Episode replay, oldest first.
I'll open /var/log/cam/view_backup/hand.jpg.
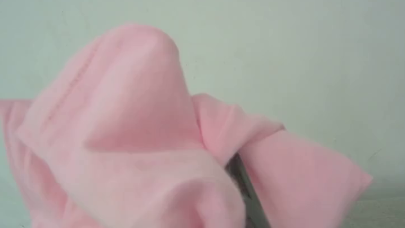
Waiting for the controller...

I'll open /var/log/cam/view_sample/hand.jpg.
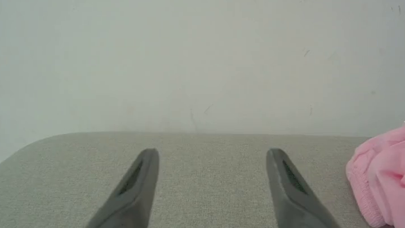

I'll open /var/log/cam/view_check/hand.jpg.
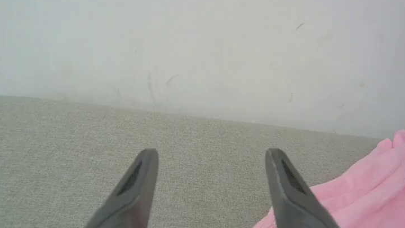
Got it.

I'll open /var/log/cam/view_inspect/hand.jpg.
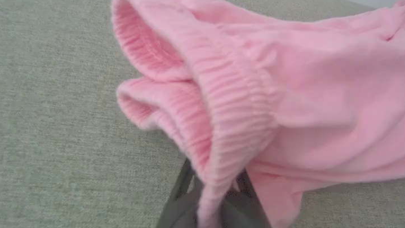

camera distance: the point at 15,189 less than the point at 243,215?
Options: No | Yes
No
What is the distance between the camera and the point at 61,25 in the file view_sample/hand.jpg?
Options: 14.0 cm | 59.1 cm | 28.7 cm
59.1 cm
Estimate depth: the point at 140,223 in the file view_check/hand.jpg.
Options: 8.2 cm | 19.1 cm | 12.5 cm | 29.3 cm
8.2 cm
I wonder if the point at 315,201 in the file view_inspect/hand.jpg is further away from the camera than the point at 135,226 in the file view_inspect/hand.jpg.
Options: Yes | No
Yes
